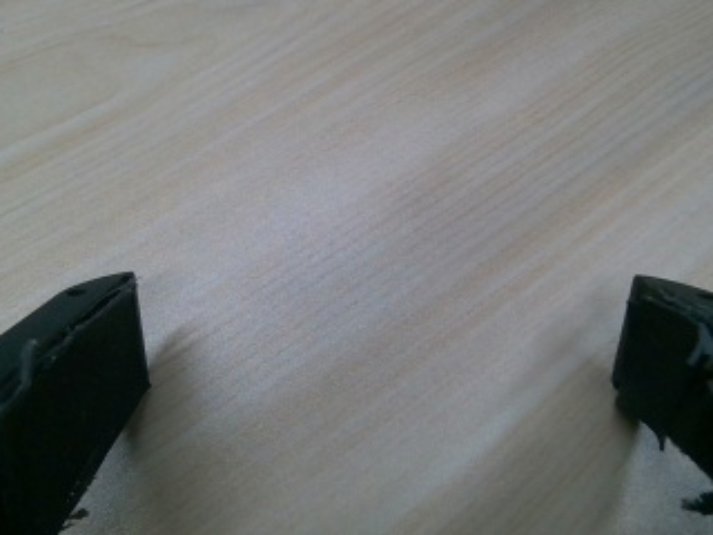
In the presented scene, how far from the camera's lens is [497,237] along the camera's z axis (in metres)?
0.112

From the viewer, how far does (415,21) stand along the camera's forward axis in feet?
0.475

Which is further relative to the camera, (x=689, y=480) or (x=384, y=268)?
(x=384, y=268)

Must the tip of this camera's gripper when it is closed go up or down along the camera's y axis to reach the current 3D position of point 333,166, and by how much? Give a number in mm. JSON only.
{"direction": "up", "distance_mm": 32}

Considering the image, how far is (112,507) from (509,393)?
76 millimetres

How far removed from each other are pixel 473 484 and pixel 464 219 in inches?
2.24

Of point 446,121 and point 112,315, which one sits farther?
point 446,121

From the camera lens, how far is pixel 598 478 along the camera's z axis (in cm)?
9.1

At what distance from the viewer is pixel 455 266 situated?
0.109 metres

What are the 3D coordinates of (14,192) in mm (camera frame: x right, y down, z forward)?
(-85, -19, 115)

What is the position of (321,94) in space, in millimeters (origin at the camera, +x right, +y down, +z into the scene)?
(-10, -47, 131)

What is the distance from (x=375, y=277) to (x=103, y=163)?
7.5 cm

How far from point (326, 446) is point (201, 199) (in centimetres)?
6.4

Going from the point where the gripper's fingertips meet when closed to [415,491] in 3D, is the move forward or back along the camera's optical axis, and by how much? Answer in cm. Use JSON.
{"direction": "back", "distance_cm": 2.3}

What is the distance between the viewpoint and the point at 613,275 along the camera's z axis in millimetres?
109

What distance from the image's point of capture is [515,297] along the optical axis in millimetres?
106

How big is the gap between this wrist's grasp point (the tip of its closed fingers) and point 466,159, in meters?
0.041

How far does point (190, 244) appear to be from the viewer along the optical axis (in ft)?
0.361

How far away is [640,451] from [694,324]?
0.115ft

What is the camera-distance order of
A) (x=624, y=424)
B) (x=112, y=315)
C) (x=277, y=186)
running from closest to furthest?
(x=112, y=315)
(x=624, y=424)
(x=277, y=186)

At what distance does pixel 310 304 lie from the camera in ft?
0.342

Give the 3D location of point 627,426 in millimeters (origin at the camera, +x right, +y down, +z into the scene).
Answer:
(52, 31, 95)

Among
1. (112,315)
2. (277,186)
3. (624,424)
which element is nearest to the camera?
(112,315)

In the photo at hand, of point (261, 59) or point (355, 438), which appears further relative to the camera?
point (261, 59)

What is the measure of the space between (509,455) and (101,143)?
12.1 cm

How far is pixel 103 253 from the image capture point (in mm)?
109

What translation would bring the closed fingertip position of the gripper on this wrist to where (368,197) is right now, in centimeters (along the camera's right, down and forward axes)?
(-0.3, -2.3, 0.3)
